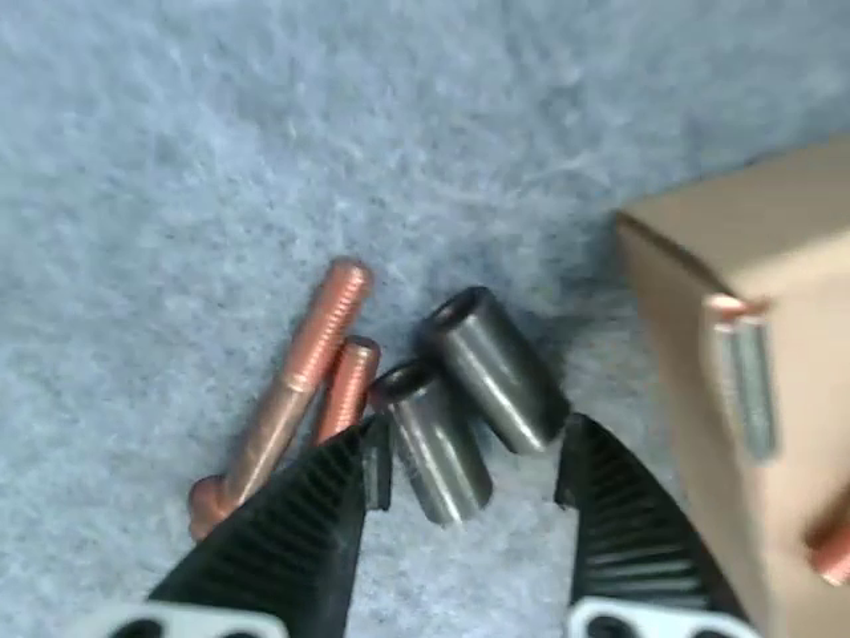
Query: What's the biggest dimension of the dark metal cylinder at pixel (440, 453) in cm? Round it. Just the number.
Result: 4
